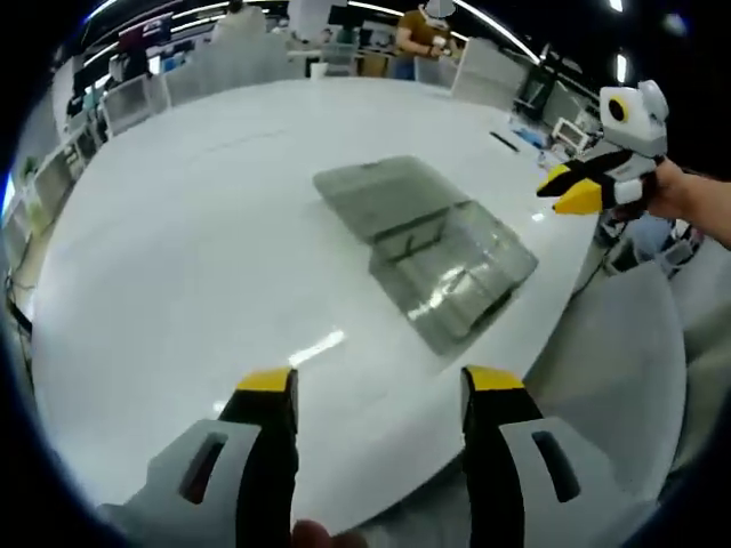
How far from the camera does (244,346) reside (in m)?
0.18

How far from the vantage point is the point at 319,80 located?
30.67 inches

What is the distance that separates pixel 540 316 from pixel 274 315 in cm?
30.2

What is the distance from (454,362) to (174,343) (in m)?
0.26

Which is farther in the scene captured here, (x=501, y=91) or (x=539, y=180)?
(x=501, y=91)

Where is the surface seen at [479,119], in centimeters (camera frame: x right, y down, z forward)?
(41.1, -58.3, 77.4)

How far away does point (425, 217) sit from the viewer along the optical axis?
9.83 inches

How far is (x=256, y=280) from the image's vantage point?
21.5 centimetres

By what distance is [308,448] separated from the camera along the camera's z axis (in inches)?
5.48

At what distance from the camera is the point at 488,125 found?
29.73 inches

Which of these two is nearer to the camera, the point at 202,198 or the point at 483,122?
the point at 202,198

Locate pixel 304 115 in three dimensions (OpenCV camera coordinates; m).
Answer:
(-0.169, -0.356, 0.480)

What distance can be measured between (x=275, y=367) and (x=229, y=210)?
20.5 centimetres

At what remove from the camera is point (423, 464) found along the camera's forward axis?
0.14 meters

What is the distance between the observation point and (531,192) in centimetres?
45.3

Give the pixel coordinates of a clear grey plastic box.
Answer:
(457,268)

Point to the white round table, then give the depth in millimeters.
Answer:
(194,227), 237 millimeters

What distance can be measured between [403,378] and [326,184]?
219 mm
